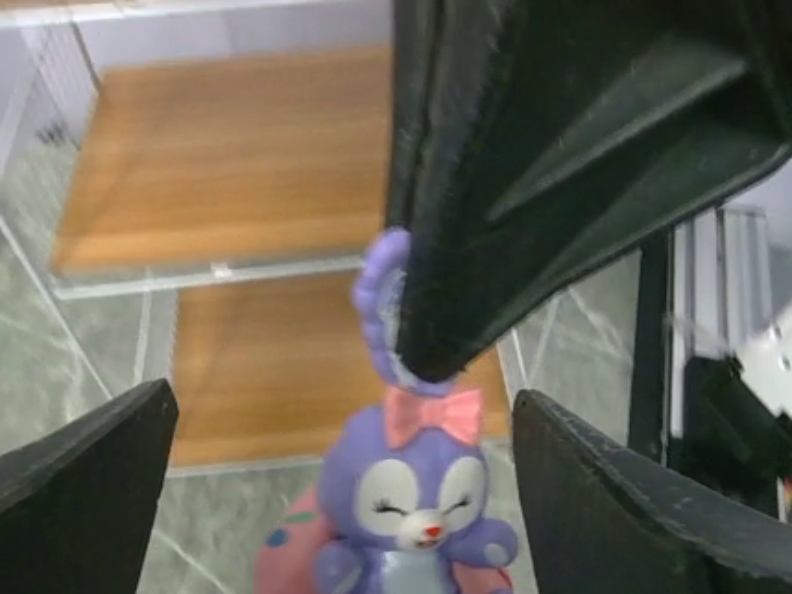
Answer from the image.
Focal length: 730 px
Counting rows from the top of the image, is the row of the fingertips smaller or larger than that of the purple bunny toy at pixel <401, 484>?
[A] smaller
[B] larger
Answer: [A] smaller
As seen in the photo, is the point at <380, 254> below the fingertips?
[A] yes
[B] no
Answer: [B] no
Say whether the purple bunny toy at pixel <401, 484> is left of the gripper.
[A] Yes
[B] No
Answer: [B] No
